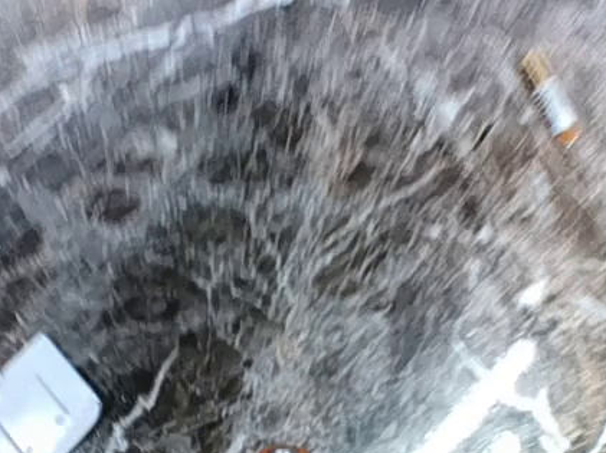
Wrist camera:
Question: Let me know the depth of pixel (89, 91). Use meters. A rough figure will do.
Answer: 0.17 meters

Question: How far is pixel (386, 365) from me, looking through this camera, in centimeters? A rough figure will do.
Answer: 16 centimeters

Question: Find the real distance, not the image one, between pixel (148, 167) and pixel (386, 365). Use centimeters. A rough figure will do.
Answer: 11 centimeters

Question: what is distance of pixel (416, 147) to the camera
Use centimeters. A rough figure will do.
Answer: 18 centimeters

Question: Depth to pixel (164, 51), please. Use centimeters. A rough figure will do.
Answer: 18 centimeters

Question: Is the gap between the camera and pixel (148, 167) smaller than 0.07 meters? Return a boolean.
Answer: false

